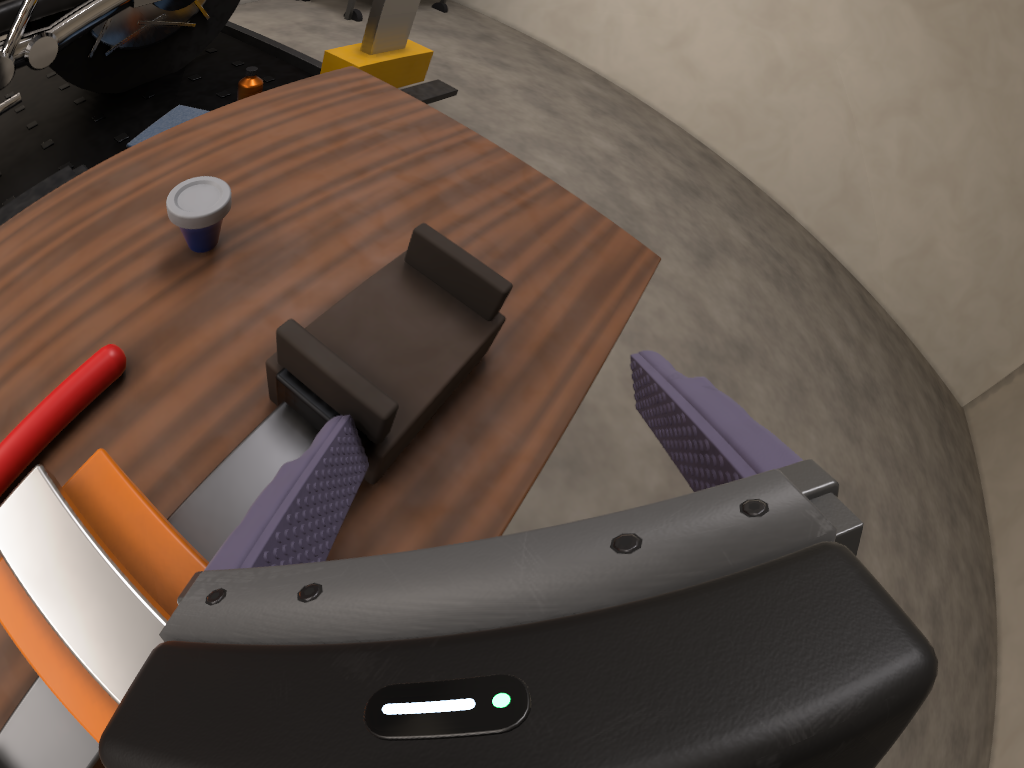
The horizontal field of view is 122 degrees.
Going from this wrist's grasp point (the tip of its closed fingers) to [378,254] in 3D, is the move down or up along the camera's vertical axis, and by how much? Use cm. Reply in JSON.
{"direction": "up", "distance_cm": 9.6}

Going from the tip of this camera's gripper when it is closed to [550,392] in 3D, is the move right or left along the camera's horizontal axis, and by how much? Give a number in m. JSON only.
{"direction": "right", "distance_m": 0.030}

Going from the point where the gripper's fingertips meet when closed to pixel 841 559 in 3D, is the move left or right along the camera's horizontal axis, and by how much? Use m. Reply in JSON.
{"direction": "right", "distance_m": 0.050}

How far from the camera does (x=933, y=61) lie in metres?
1.887

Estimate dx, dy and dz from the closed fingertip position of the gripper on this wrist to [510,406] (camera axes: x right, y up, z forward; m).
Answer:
(0.006, -0.002, 0.088)

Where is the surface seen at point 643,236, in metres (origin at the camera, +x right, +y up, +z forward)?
(0.591, 0.663, 2.031)

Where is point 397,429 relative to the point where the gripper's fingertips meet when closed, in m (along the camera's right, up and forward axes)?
(-0.042, -0.008, 0.016)

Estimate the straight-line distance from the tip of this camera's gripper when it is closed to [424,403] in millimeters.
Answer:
43

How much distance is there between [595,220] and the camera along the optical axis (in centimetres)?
41.8

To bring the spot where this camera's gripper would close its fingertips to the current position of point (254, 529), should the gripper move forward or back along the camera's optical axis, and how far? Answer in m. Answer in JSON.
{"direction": "back", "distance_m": 0.076}

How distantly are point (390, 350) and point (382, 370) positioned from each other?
0.012m

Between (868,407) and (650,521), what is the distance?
2.887m

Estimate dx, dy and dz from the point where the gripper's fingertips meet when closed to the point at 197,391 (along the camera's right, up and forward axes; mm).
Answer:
(-151, 7, 20)

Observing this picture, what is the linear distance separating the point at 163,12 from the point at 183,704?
84.59 inches

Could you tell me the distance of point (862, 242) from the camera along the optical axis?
10.119 feet

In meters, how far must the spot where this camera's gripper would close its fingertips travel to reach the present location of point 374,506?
0.079

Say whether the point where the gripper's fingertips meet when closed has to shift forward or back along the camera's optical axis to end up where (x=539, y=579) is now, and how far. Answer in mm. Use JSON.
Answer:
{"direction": "back", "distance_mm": 122}

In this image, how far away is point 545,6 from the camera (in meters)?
3.097

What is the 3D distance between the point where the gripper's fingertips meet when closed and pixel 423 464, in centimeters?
6.9

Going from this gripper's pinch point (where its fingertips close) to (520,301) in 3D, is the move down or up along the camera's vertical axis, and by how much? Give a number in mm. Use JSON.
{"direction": "up", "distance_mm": 67}
